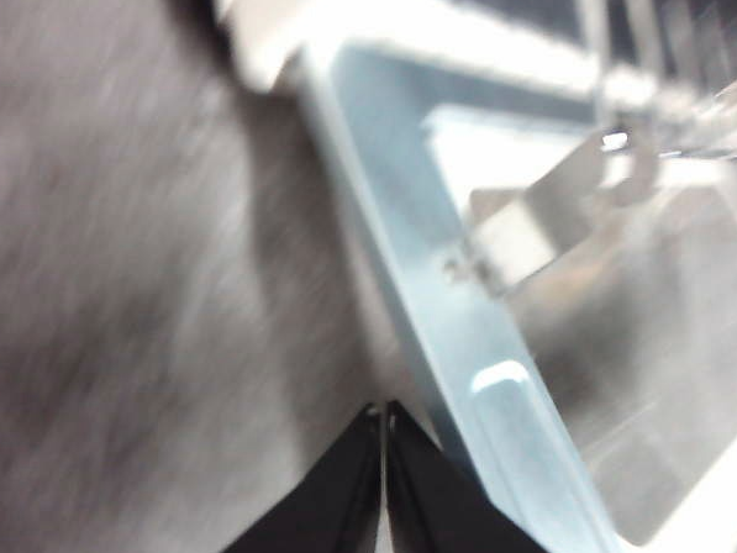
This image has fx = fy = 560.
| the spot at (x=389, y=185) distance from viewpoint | 16.1cm. |
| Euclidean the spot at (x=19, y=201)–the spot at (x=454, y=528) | 11.2cm. |
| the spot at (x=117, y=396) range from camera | 13.0cm. |
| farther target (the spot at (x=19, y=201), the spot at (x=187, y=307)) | The spot at (x=187, y=307). |
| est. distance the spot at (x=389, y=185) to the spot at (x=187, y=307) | 6.5cm. |
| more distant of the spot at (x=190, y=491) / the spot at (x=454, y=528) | The spot at (x=190, y=491). |
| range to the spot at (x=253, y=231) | 16.1cm. |
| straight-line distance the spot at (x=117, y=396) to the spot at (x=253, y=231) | 5.7cm. |
